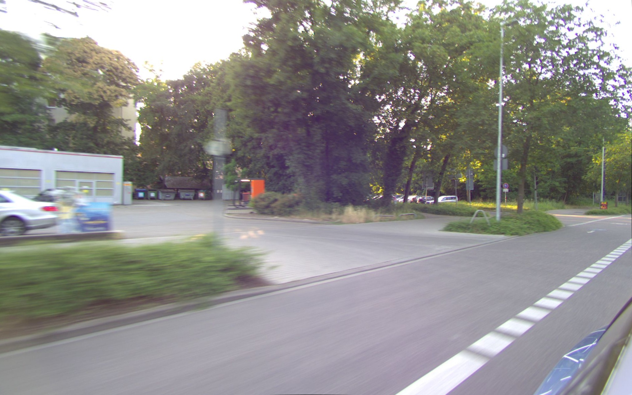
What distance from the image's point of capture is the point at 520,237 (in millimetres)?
11822

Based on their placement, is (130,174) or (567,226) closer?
(567,226)

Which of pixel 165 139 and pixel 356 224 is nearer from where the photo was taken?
pixel 356 224

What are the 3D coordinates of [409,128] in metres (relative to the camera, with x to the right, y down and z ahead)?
(5.95, -3.81, 19.91)

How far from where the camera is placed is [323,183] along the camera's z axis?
20.8 meters

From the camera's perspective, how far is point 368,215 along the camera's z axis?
16615 millimetres

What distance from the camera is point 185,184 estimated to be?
49472 millimetres

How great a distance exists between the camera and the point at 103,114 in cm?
4315

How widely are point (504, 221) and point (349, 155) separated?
936 cm

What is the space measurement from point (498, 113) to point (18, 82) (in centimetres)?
1620

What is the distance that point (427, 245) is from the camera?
9.53m

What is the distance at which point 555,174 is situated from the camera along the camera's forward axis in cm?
4796

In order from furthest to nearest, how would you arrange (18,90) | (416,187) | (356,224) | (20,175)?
(416,187), (20,175), (356,224), (18,90)

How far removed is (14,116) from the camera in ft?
115

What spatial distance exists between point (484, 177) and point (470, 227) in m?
39.4

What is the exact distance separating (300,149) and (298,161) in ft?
2.45

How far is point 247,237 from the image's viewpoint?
32.0ft

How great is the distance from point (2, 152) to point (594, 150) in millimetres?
62908

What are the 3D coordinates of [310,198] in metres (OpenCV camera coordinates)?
(-0.07, 0.28, 19.03)

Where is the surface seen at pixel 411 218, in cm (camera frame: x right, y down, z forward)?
(566, 133, 1860)

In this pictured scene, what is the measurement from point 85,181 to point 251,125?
17223 mm

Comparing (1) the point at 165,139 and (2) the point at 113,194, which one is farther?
(1) the point at 165,139

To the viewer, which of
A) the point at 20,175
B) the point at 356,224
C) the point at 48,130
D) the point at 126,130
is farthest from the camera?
the point at 126,130
